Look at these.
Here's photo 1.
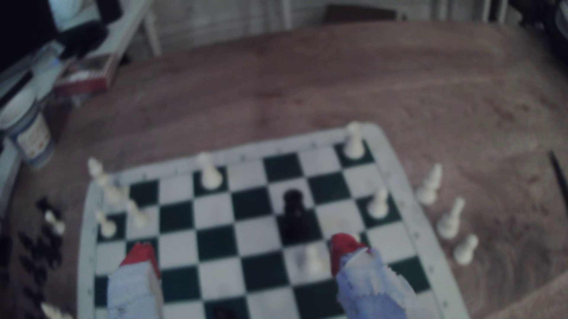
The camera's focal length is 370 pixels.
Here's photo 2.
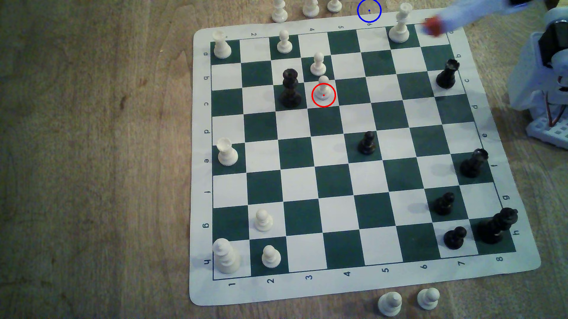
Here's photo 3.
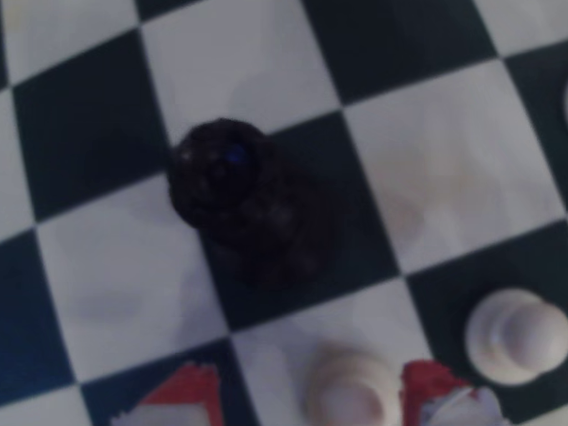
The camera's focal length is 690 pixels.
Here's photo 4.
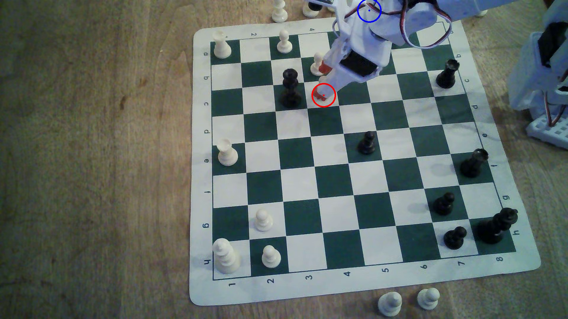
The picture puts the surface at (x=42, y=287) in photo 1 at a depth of 11.7 cm.
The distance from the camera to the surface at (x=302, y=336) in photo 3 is 13.6 cm.
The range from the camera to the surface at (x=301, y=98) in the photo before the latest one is 14.5 cm.
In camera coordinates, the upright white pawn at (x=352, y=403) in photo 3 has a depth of 12.1 cm.
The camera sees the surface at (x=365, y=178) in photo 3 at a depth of 14.0 cm.
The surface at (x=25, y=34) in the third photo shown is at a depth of 15.9 cm.
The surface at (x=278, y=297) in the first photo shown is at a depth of 12.1 cm.
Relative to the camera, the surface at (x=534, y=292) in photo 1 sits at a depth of 11.4 cm.
